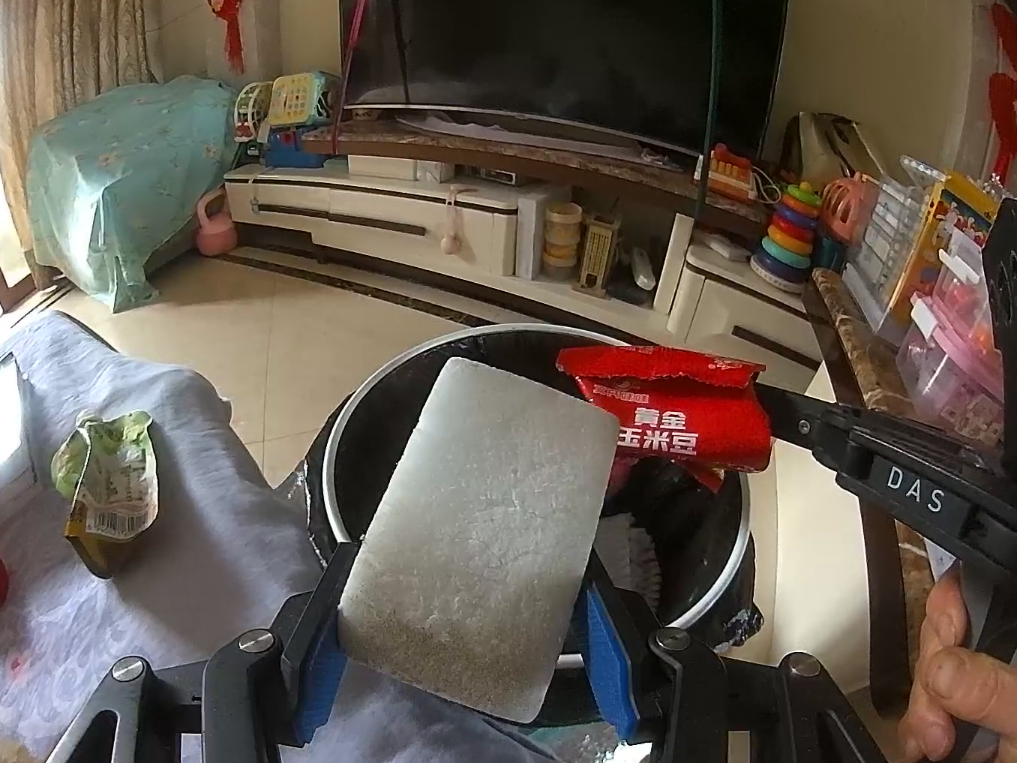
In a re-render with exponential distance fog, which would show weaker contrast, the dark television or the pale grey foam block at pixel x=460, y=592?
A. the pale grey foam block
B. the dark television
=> B. the dark television
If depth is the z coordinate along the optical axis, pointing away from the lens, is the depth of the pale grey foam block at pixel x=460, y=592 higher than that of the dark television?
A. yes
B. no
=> B. no
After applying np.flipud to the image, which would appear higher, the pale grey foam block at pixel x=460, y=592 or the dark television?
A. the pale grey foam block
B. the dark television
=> A. the pale grey foam block
